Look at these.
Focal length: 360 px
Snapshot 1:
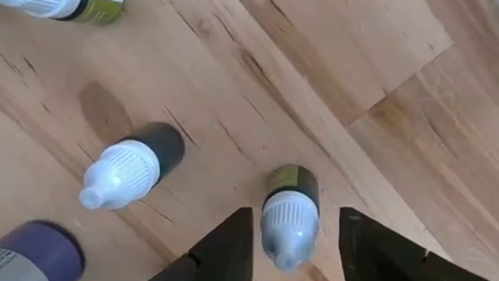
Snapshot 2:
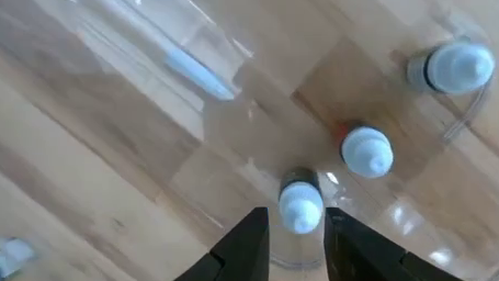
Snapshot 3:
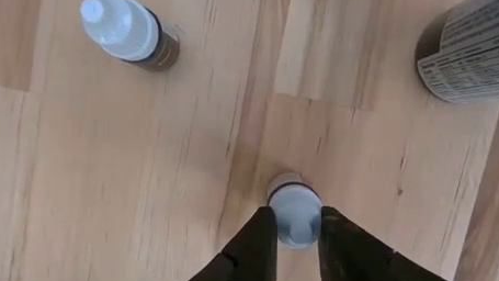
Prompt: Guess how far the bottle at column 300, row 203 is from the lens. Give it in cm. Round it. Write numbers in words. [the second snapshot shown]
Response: Fourteen centimetres.

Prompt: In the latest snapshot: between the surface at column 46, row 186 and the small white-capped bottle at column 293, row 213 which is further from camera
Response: The surface at column 46, row 186.

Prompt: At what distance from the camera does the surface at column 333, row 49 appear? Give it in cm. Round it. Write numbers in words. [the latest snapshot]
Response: Fourteen centimetres.

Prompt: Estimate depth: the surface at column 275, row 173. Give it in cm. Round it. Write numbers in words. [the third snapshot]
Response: Fourteen centimetres.

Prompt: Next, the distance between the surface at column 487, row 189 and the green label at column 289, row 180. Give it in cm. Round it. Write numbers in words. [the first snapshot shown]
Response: Seven centimetres.

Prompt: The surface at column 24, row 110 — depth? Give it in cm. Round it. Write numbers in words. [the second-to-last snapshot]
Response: Nineteen centimetres.

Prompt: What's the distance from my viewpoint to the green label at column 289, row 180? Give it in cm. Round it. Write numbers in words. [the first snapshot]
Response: Twelve centimetres.

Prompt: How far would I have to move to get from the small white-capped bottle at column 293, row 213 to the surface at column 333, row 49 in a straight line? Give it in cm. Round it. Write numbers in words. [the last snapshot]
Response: Seven centimetres.

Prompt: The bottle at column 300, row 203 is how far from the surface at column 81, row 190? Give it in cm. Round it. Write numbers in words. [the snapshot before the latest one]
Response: Twelve centimetres.

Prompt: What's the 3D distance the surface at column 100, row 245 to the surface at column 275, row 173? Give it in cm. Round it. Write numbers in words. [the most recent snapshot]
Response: Eight centimetres.

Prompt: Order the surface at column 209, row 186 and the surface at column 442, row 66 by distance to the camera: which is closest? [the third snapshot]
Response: The surface at column 442, row 66.

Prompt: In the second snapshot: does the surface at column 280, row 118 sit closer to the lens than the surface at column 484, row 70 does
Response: No.

